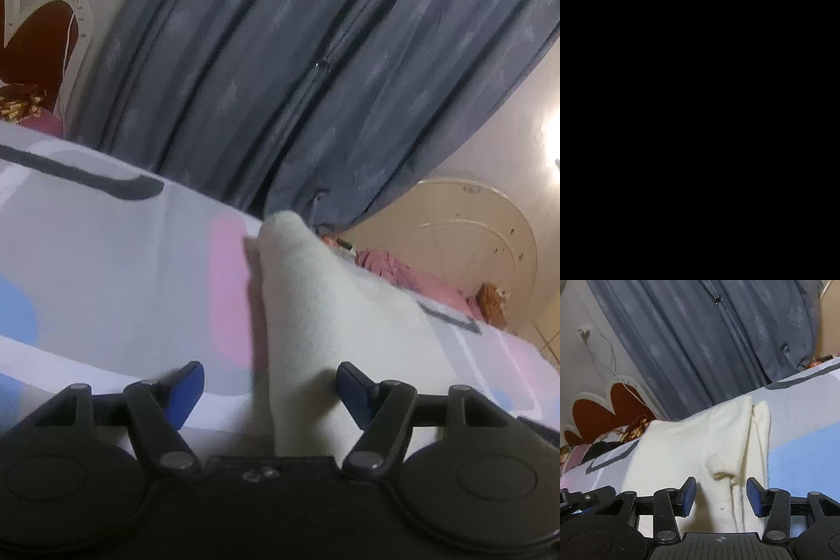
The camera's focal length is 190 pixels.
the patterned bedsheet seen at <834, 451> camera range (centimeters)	16.2
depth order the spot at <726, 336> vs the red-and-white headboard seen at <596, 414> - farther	red-and-white headboard seen at <596, 414>
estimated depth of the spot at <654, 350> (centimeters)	106.5
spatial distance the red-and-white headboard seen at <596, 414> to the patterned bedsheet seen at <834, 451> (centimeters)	169.4
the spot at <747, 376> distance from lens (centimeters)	112.2
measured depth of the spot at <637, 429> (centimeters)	124.3
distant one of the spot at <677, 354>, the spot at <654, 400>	spot at <654, 400>
